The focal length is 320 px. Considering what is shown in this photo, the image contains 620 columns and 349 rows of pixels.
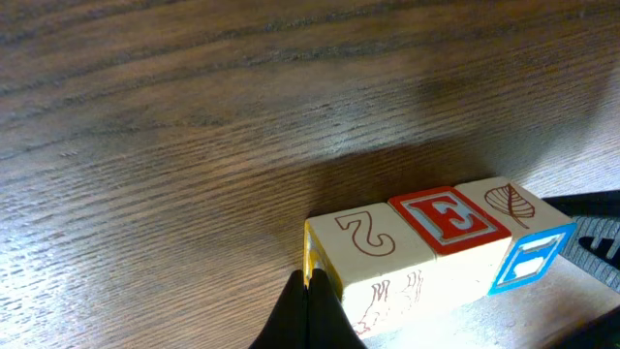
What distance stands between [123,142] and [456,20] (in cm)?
9.6

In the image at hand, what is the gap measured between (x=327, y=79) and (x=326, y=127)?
14 millimetres

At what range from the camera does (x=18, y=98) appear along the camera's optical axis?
63 millimetres

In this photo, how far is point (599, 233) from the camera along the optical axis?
112mm

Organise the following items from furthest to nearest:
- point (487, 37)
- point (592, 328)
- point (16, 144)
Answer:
1. point (592, 328)
2. point (487, 37)
3. point (16, 144)

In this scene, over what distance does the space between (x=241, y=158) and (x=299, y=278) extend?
37 millimetres

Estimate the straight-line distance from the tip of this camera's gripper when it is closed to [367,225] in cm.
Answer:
2.7

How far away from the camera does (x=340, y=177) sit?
0.339 ft

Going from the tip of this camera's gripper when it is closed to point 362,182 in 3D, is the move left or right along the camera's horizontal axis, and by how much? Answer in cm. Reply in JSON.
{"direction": "right", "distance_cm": 1.9}

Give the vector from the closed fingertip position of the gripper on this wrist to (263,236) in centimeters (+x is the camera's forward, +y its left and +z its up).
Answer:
(0.8, 1.4, 1.4)

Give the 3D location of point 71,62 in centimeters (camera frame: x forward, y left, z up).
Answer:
(6.3, 4.9, 2.3)

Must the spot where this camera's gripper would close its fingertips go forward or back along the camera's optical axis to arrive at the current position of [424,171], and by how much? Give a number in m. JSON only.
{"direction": "forward", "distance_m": 0.021}

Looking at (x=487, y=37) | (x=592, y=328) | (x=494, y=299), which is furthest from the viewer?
(x=592, y=328)

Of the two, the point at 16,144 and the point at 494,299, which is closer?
the point at 16,144

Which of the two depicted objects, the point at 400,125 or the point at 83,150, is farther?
the point at 400,125

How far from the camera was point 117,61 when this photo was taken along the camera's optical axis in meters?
0.066

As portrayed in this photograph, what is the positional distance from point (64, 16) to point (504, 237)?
0.126 metres

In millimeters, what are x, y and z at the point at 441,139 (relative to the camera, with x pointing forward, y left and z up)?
(111, -46, 13)

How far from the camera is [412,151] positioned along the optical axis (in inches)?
4.30

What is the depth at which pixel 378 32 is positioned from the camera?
0.084 m

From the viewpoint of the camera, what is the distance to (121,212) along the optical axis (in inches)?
3.24

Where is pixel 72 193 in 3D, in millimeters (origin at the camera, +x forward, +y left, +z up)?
(75, 58, -4)

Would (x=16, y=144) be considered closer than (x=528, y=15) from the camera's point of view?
Yes

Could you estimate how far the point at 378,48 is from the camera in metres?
0.086

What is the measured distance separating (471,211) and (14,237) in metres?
0.133

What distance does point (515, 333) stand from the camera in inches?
9.64
